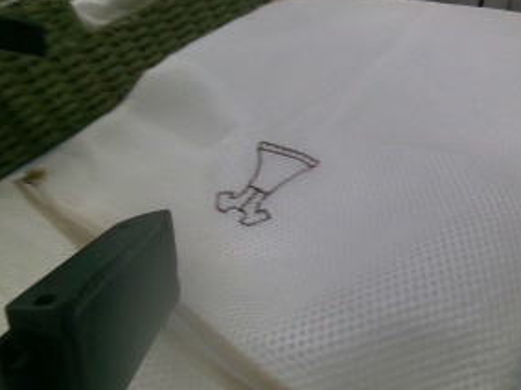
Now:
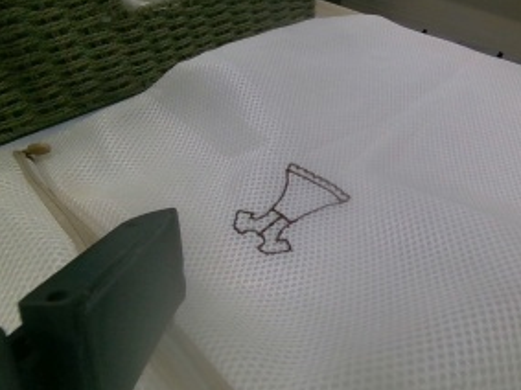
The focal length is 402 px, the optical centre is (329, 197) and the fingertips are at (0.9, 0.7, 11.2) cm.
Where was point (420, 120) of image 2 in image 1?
[380, 79]
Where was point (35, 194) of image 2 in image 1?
[38, 212]
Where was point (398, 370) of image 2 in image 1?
[377, 296]
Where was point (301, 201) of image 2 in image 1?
[274, 174]
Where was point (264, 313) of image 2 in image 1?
[250, 275]
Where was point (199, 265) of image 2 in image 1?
[189, 246]
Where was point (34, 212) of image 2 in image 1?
[39, 227]
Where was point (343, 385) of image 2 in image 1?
[329, 317]
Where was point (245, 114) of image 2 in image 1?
[214, 106]
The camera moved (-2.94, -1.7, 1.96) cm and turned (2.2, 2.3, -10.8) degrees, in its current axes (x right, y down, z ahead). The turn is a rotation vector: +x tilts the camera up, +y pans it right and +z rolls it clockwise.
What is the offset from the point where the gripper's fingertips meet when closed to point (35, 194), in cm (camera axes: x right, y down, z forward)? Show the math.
Same point in image 1: (38, 212)
Lens distortion: small
With the camera's turn undone = (38, 212) rotated by (-2.2, -2.3, 10.8) degrees = (14, 170)
Parallax in y = 170 − 194 = -24 px
Pixels from centre = 170 − 197 = -27 px
Depth = (focal length × move down − pixels from centre × move ahead) / parallax = (402 × (-1.7) − (-27) × 1.96) / (-24) = (-683.4 − (-52.92)) / (-24) = -630.48 / (-24) = 26.3 cm
Right of the camera ≈ -19.4 cm
Down from the camera ≈ -0.3 cm
Offset = (right, down, depth) − fingertips = (-19.4, -0.3, 26.3) − (0.9, 0.7, 11.2) = (-20.3, -1.0, 15.1) cm
Between the fingers? no
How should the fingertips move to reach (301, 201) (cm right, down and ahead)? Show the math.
Same point in image 1: (274, 174)
Lens distortion: small
With the camera's turn undone = (274, 174) rotated by (-2.2, -2.3, 10.8) degrees = (262, 178)
Parallax in x = 262 − 301 = -39 px
Pixels from centre = 262 − 329 = -67 px
Depth = (focal length × move right − pixels from centre × move ahead) / parallax = (402 × (-2.94) − (-67) × 1.96) / (-39) = (-1181.88 − (-131.32)) / (-39) = -1050.56 / (-39) = 26.9 cm
Right of the camera = (x − centre x) × depth / focal length = (301 − 329) × 26.9 / 402 = -1.9 cm
Down from the camera = (y − centre y) × depth / focal length = (201 − 197) × 26.9 / 402 = 0.3 cm
Offset = (right, down, depth) − fingertips = (-1.9, 0.3, 26.9) − (0.9, 0.7, 11.2) = (-2.8, -0.4, 15.7) cm
Between the fingers? no
